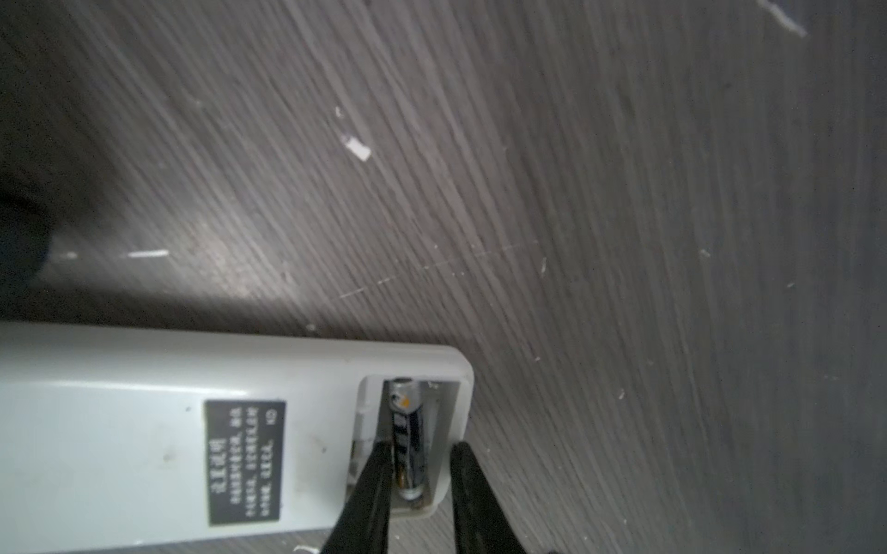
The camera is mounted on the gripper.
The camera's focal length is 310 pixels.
> Hooking the black label seen at (x=245, y=424) and towing it leftward across the picture would take it which way, toward the centre or away from the centre? Format: JSON
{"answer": "away from the centre"}
> Would a rightward swipe starting at the battery seen at (x=408, y=425), as seen by the camera, head toward the black label seen at (x=245, y=424)? Format: JSON
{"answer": "no"}
